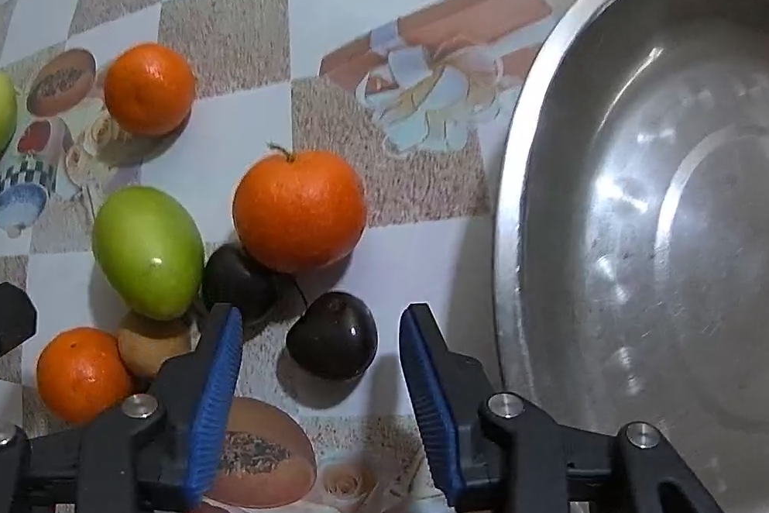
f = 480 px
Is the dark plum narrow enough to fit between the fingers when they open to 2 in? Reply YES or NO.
YES
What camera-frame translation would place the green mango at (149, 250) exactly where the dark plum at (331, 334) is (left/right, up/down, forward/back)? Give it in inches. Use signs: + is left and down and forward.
(-2.1, 0.9, -0.1)
